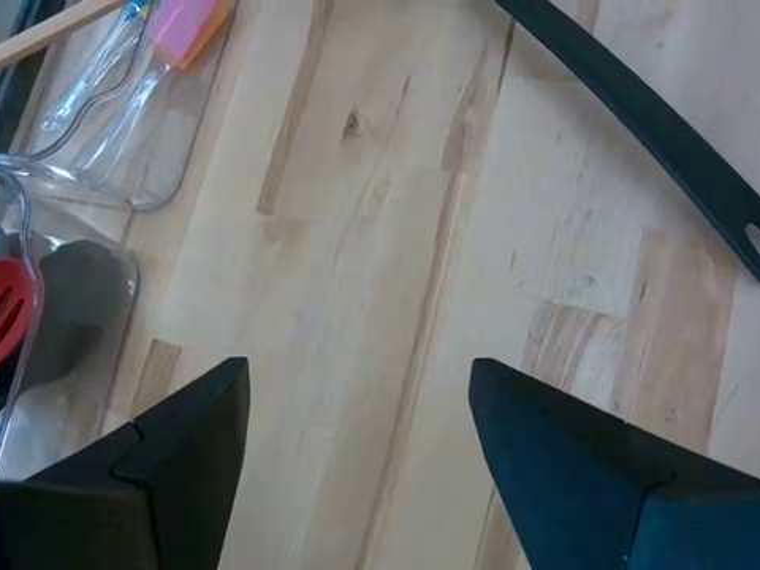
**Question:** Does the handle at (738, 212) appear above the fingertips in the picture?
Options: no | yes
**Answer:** yes

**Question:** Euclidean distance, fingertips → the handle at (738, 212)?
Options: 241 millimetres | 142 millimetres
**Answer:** 241 millimetres

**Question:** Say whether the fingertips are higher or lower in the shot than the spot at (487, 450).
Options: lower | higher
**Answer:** higher

